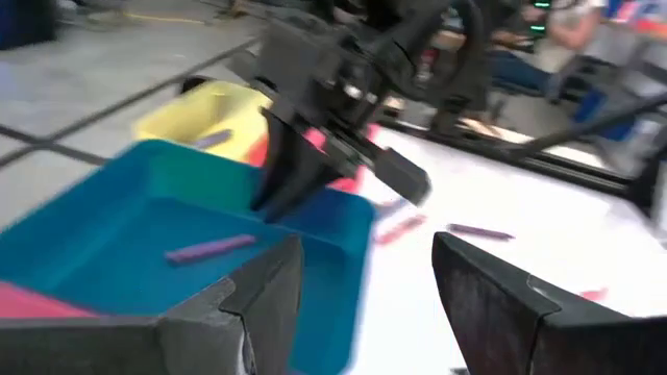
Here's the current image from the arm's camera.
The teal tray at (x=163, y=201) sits 351 millimetres from the gripper's fingertips.
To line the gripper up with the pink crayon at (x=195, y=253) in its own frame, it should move 152 millimetres to the left and 119 millimetres down.
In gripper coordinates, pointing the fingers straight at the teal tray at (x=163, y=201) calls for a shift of 212 millimetres to the left and 89 millimetres down.
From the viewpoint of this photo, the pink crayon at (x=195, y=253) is 339 millimetres away.
